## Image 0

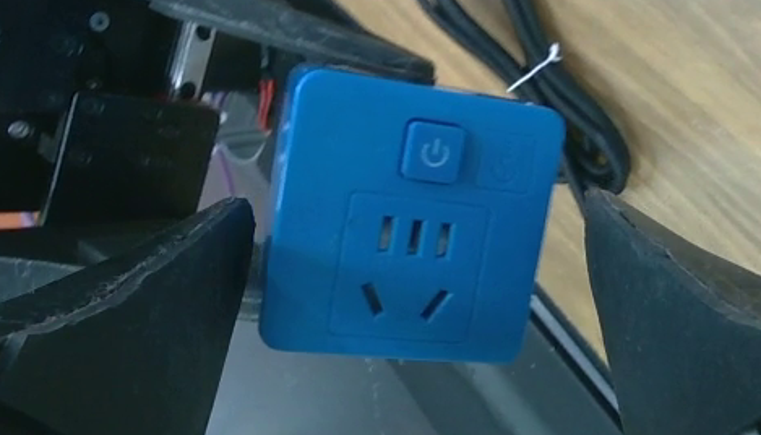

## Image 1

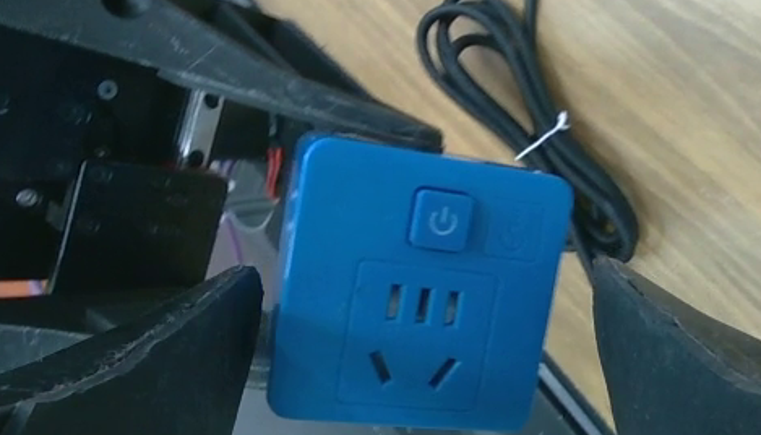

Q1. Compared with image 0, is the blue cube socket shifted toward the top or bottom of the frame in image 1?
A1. bottom

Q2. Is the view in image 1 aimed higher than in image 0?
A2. yes

